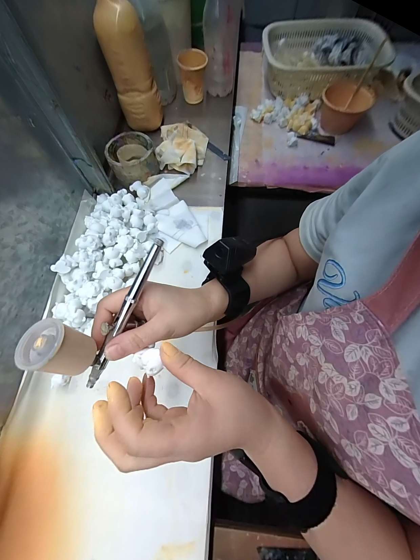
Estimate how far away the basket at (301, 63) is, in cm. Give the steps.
Edge pixels: (264, 62), (394, 53)
Real span ≈ 34.7 cm
Span in the image = √((394 - 264)² + (62 - 53)²) = 130 px
Focal length ≈ 220 px
Depth = focal length × real span / span in the image = 220 × 34.7 / 130 = 58.7 cm
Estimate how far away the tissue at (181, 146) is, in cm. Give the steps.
Edge pixels: (155, 149), (207, 149)
Real span ≈ 10.7 cm
Span in the image = 207 - 155 = 52 px
Depth = focal length × real span / span in the image = 220 × 10.7 / 52 = 45.3 cm
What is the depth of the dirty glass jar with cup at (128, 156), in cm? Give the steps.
Edge pixels: (124, 132), (141, 182)
Real span ≈ 10.2 cm
Span in the image = √((141 - 124)² + (182 - 132)²) = 53 px
Depth = focal length × real span / span in the image = 220 × 10.2 / 53 = 42.3 cm
